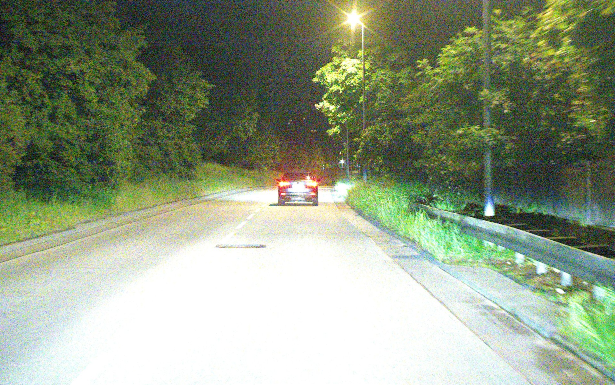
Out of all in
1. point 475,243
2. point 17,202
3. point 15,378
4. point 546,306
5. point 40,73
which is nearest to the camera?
point 15,378

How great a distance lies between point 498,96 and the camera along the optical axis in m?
17.1

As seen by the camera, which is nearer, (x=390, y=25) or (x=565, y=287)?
(x=565, y=287)

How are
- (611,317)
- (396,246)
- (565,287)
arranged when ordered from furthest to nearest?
1. (396,246)
2. (565,287)
3. (611,317)

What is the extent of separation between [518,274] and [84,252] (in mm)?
8323

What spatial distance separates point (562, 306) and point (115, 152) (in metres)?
21.2

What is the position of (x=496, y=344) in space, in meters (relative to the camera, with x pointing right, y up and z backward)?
(1.66, -1.35, -9.57)

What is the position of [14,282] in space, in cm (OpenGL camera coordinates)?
(-383, -122, -1445)

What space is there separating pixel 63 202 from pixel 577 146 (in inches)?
552

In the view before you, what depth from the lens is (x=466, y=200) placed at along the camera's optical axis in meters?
22.3

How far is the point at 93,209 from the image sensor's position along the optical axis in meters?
28.6

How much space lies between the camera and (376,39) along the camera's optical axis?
52458mm

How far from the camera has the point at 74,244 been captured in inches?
852

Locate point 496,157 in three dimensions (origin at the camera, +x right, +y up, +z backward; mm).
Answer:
(2994, 487, -17239)

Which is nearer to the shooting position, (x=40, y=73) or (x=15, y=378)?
(x=15, y=378)

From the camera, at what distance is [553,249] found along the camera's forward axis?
12.5 meters

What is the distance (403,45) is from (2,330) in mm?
44194

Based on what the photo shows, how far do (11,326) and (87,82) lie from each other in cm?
2063

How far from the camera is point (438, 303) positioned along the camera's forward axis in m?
12.3

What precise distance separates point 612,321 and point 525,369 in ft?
3.81

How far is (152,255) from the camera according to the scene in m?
18.8

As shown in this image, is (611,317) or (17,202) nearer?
(611,317)

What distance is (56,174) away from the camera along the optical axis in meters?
29.8
